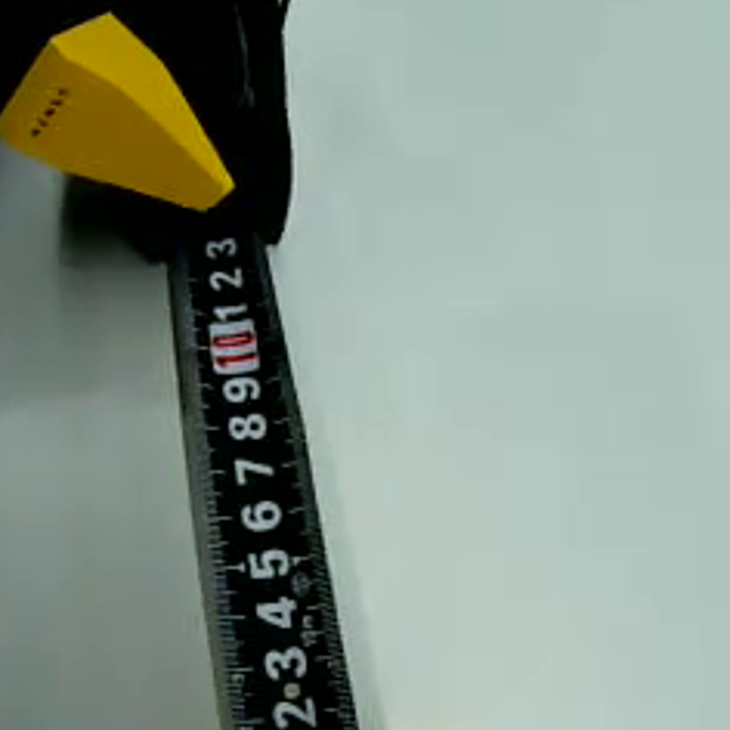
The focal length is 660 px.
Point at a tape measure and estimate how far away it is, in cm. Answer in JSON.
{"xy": [276, 623], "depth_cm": 11.4}
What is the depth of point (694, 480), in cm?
14.6
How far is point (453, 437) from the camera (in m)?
0.15
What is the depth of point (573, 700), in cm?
12.9
